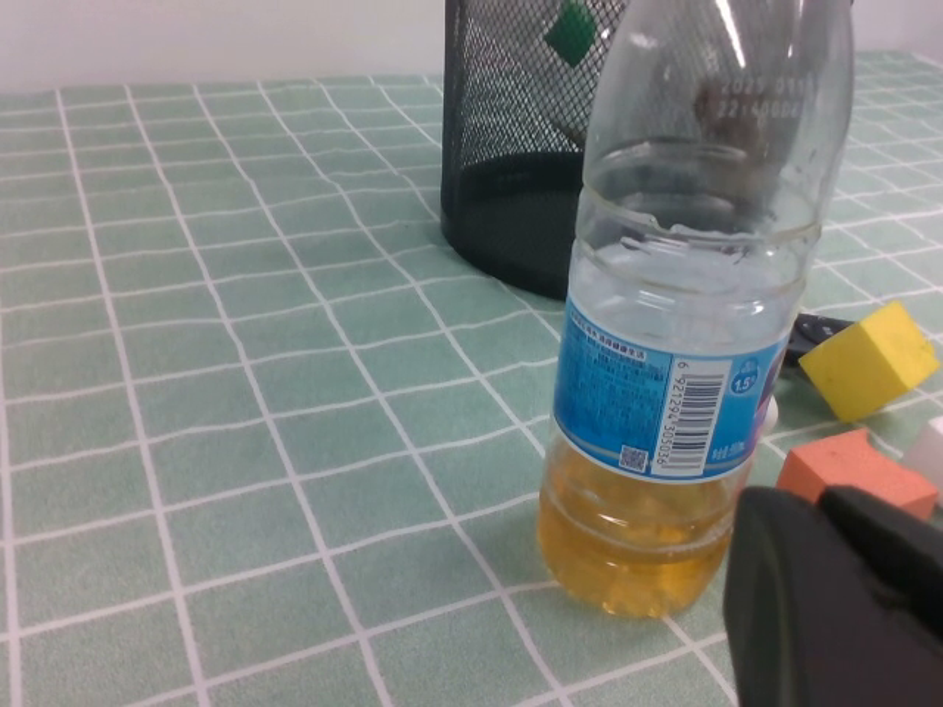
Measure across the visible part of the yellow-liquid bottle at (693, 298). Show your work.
Real size ≈ 6.0 cm
Opposite edges: (569, 271), (794, 321)
Size in the image = sqrt((794 - 569)^2 + (321 - 271)^2) = 230 px
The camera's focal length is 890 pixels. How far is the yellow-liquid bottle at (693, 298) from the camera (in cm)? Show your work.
Depth = focal length * real size / size in the image = 890 * 6.0 / 230 = 23.2 cm
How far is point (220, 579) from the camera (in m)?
0.291
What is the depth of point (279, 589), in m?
0.289
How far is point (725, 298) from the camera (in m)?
0.221
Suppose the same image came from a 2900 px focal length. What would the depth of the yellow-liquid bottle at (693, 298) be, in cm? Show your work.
Depth = focal length * real size / size in the image = 2900 * 6.0 / 230 = 75.7 cm
